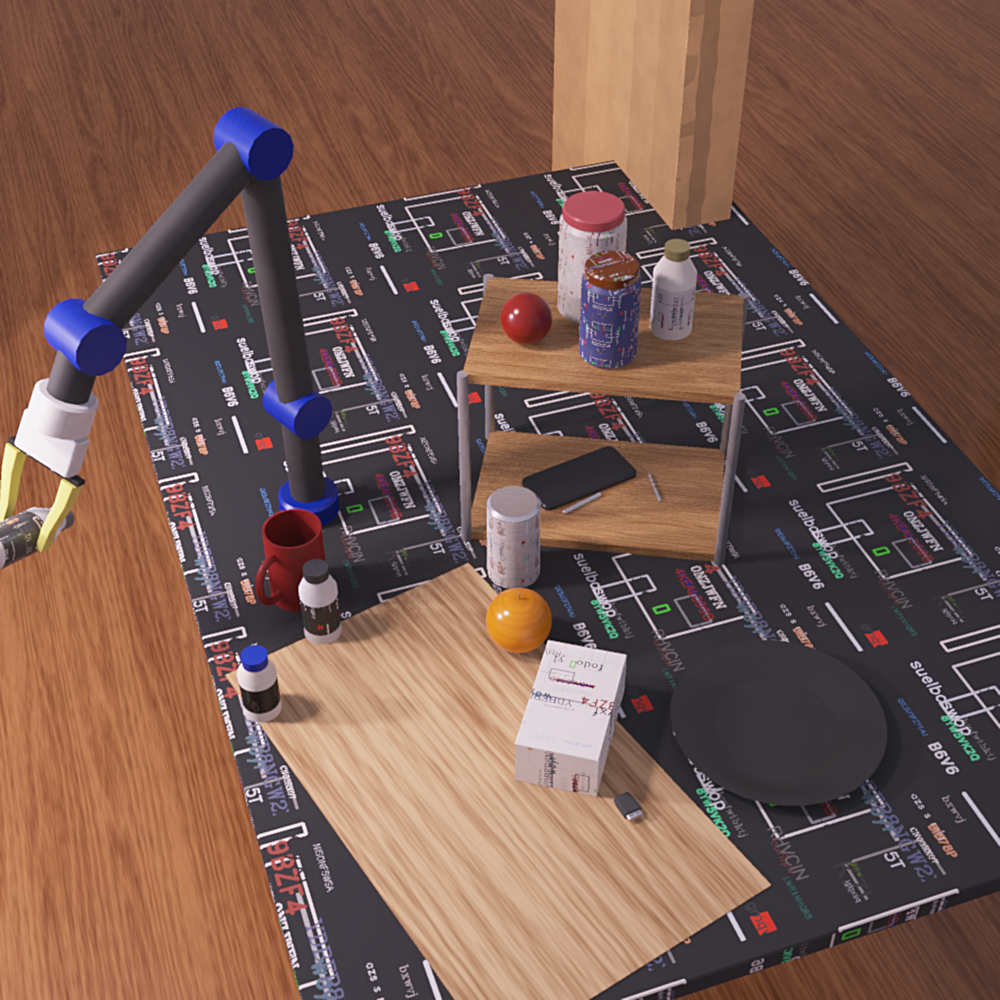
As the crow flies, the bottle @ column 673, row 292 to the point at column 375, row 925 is 0.80 m.
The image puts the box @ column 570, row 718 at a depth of 1.65 m.
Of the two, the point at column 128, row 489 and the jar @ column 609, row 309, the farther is the point at column 128, row 489.
